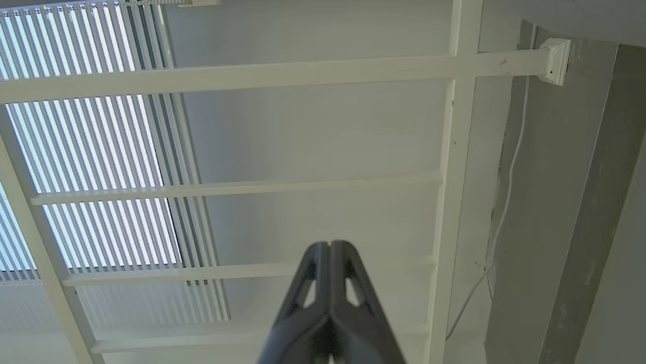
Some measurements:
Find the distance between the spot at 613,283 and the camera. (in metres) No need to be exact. approximately 0.64 meters
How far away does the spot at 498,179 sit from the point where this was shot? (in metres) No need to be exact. approximately 0.87 meters
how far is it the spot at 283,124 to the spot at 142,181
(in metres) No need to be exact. approximately 0.35 meters
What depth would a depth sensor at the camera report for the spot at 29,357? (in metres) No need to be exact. approximately 1.08 meters
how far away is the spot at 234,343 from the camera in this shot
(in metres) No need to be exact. approximately 1.03 meters
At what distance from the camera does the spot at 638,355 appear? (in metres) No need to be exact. approximately 0.59 meters
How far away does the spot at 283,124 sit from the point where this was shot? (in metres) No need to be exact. approximately 0.94 meters
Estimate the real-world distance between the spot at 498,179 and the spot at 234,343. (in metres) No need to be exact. approximately 0.76 meters
